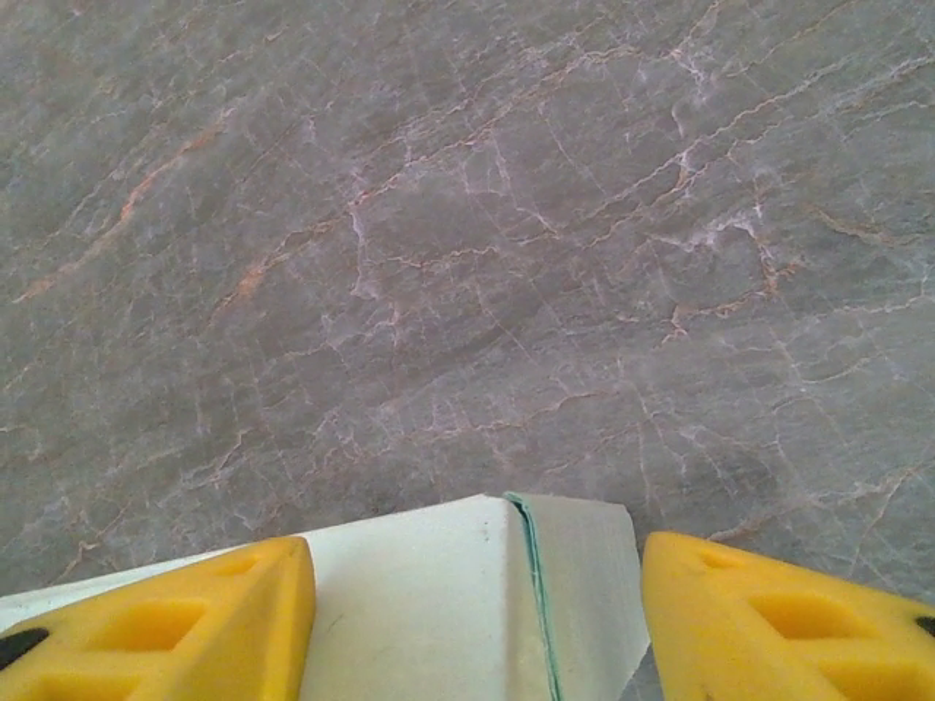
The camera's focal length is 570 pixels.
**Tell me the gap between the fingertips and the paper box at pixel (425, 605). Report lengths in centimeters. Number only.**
1

